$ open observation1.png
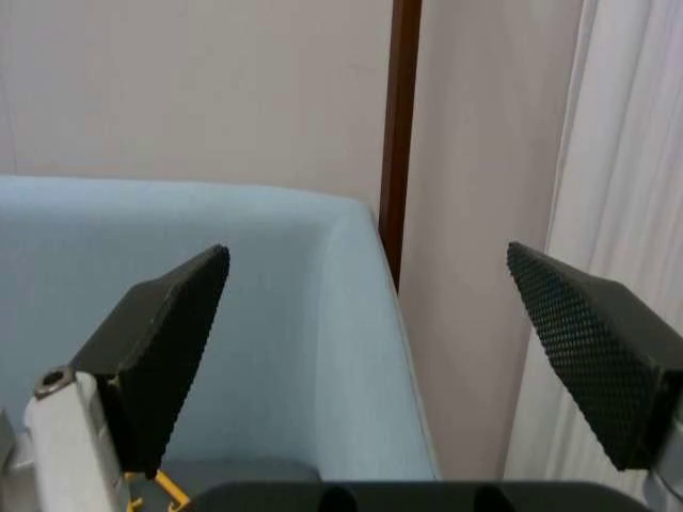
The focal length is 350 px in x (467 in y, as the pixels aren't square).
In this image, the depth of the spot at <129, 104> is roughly 65.4 cm.
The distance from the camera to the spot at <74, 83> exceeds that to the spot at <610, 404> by 56.1 cm.
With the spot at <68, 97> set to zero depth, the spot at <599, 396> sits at -55.8 cm.
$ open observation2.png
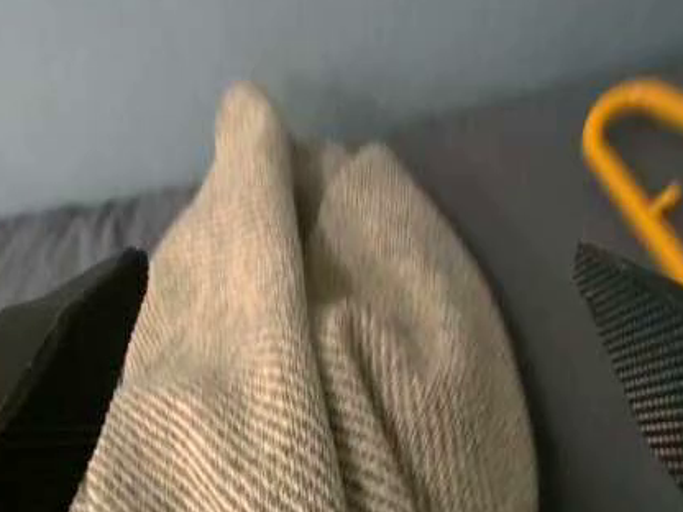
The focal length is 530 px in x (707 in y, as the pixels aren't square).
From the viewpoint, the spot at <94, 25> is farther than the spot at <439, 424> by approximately 26.3 cm.
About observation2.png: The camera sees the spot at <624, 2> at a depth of 35.4 cm.
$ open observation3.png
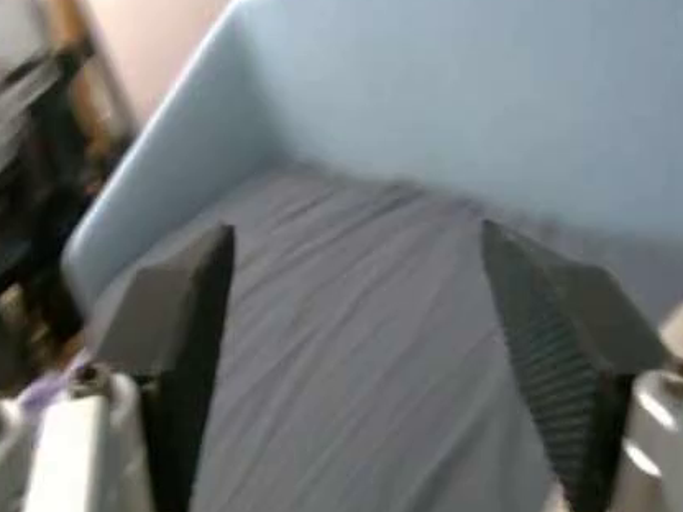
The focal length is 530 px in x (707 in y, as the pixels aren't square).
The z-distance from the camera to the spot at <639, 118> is 61.7 cm.
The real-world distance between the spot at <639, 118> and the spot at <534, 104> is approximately 14.1 cm.
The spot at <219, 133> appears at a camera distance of 139.8 cm.
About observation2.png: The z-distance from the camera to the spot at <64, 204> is 71.1 cm.
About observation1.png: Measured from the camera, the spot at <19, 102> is 63.4 cm away.
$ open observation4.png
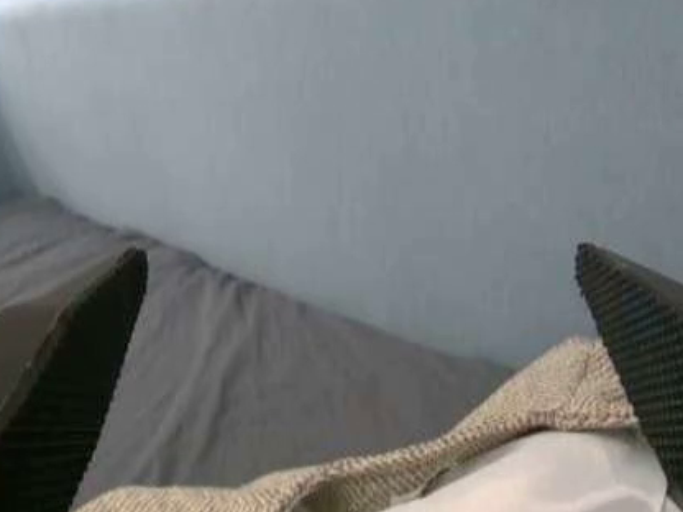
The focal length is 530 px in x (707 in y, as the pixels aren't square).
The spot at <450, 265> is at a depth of 61.1 cm.
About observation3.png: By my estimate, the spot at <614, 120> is 64.3 cm from the camera.
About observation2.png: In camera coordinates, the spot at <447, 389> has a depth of 22.6 cm.
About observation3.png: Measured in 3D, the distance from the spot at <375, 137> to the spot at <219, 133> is 50.8 cm.
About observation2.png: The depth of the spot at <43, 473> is 8.0 cm.
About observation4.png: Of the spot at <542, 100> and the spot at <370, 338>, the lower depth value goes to the spot at <542, 100>.
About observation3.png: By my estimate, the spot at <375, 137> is 107.8 cm from the camera.
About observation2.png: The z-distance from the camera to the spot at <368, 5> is 40.0 cm.
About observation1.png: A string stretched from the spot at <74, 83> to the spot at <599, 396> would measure 83.3 cm.
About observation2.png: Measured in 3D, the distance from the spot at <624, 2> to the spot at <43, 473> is 38.7 cm.
